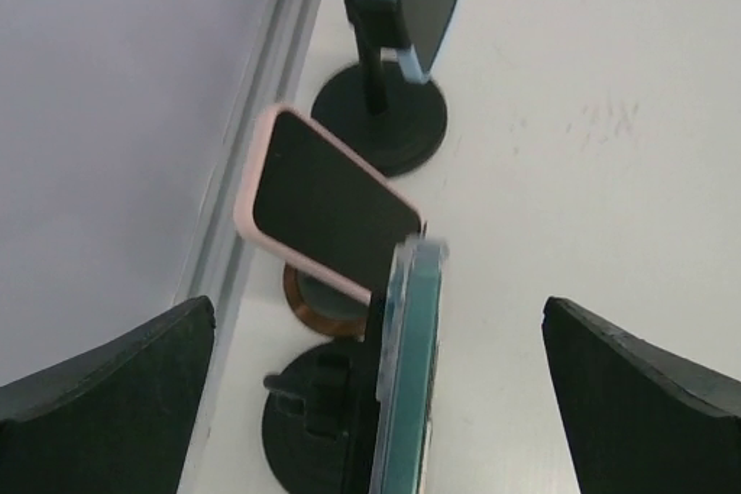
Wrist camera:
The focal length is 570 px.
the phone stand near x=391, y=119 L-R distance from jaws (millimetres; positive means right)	7
